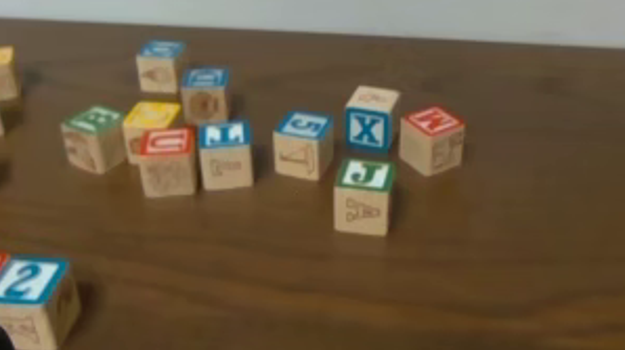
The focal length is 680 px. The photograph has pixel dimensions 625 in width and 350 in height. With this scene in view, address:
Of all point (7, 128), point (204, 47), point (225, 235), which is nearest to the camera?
point (225, 235)

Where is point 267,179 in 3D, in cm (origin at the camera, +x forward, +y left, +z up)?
(43.2, 2.8, -0.2)

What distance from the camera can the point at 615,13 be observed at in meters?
0.573

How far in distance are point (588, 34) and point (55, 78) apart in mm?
456

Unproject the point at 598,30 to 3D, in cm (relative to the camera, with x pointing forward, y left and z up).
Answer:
(58.4, -25.5, 12.9)

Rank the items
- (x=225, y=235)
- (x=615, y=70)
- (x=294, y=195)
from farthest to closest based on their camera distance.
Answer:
(x=615, y=70)
(x=294, y=195)
(x=225, y=235)

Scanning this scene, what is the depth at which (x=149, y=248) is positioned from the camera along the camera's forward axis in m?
0.380

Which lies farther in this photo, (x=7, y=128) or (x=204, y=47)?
(x=204, y=47)

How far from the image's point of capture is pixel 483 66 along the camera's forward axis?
0.561m

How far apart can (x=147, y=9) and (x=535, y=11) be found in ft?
1.172

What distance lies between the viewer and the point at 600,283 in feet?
1.133

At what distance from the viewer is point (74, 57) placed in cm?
58.9

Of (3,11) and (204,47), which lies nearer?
(204,47)

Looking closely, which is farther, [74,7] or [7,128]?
[74,7]

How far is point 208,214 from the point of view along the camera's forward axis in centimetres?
40.3

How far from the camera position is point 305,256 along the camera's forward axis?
371 millimetres

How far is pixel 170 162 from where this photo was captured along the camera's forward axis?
405 mm

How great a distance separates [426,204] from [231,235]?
0.116 m

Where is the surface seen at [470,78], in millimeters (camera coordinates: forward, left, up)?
(543, -129, 79)

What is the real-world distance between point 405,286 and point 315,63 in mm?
270

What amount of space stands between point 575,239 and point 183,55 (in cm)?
31.6

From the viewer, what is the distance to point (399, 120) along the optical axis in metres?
0.459

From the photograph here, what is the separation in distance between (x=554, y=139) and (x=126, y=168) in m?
0.288
